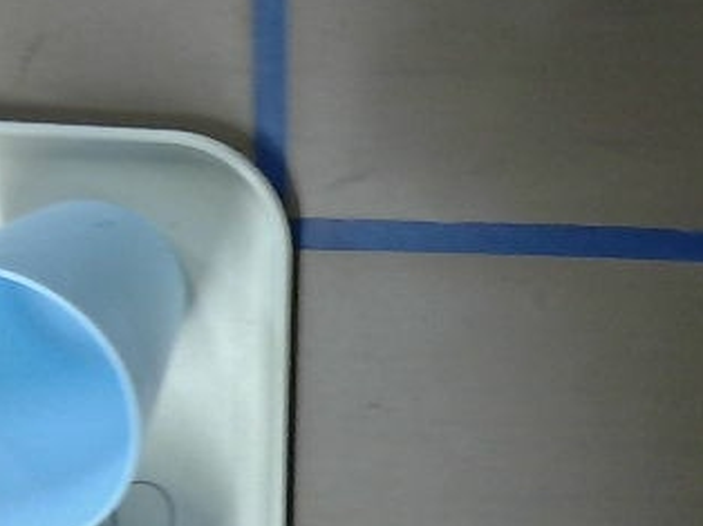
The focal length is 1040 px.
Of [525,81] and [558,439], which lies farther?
[558,439]

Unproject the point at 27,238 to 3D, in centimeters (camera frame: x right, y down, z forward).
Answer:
(-8.0, -0.6, 26.3)

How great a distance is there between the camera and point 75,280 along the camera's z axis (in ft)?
0.80

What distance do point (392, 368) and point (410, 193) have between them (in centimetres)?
5.8

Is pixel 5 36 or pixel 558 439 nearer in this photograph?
pixel 5 36

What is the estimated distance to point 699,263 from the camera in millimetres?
304

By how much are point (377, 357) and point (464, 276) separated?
0.127ft

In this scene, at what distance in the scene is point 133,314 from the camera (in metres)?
0.26

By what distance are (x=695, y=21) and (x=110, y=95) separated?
6.59 inches

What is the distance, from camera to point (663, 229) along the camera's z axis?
301mm

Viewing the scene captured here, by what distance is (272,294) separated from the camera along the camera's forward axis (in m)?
0.32

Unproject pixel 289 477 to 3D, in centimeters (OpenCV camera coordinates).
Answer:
(-2.0, 7.1, 34.5)

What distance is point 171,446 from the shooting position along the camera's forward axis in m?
0.34

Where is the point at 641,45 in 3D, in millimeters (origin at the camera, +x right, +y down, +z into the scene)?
(81, -61, 283)

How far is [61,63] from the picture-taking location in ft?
0.99

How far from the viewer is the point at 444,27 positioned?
28.7cm

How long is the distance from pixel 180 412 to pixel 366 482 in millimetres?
65

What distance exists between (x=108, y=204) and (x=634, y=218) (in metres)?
0.16

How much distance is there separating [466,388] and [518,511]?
48 millimetres

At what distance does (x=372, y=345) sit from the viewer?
325 millimetres

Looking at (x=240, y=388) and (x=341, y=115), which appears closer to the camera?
(x=341, y=115)
